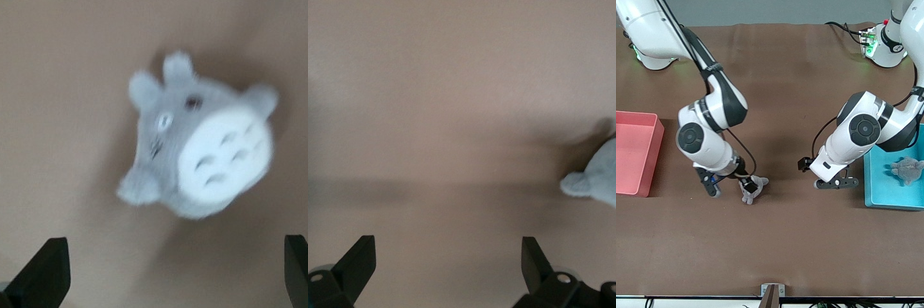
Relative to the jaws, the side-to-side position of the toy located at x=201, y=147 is 0.01 m right.
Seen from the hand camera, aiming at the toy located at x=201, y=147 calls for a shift up.
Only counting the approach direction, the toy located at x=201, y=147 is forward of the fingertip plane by 0.04 m.
